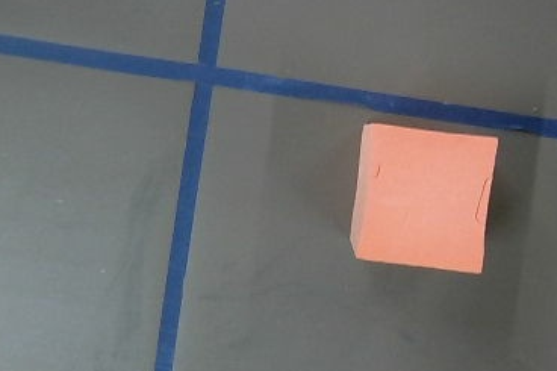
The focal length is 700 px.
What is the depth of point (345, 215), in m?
0.378
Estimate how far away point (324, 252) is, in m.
0.380
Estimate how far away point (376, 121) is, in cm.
37.2
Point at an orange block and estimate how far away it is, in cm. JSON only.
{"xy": [426, 197], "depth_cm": 31.8}
